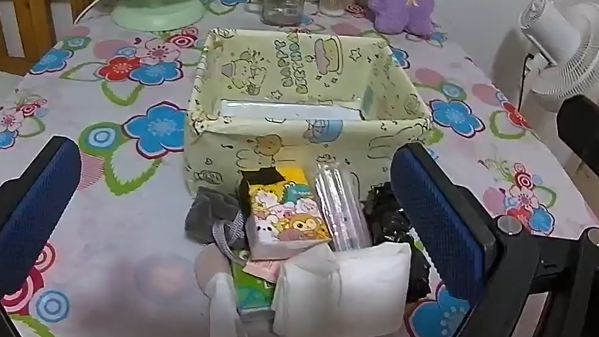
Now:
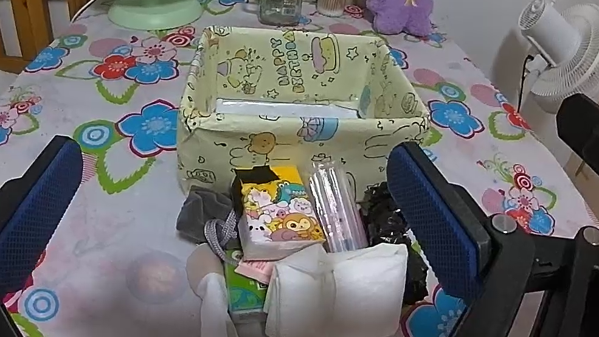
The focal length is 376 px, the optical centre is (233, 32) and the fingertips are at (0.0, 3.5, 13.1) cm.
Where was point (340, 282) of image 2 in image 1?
[346, 281]
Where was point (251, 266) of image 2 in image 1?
[258, 265]
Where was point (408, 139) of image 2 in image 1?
[412, 140]
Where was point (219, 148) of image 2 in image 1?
[226, 150]
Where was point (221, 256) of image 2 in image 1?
[229, 256]
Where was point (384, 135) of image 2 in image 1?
[387, 136]
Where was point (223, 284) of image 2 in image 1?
[231, 284]
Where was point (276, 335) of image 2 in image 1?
[284, 333]
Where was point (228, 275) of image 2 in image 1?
[236, 274]
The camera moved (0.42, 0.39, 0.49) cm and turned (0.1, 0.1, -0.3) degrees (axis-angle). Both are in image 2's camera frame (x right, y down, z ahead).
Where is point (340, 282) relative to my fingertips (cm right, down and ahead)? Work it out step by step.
In image 1: (346, 281)
Lens distortion: too large to triangulate
Depth ≈ 17.4 cm
Right of the camera ≈ 6.1 cm
Down from the camera ≈ 14.3 cm
Offset = (right, down, depth) - fingertips = (6.1, 14.3, 17.4) - (0.0, 3.5, 13.1) = (6.1, 10.8, 4.3) cm
If I closed now, would that point be between the fingertips? no
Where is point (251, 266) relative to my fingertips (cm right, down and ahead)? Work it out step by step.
In image 1: (258, 265)
Lens distortion: too large to triangulate
Depth ≈ 21.3 cm
Right of the camera ≈ 1.2 cm
Down from the camera ≈ 15.4 cm
Offset = (right, down, depth) - fingertips = (1.2, 15.4, 21.3) - (0.0, 3.5, 13.1) = (1.2, 11.9, 8.2) cm
If I closed now, would that point be between the fingertips? no
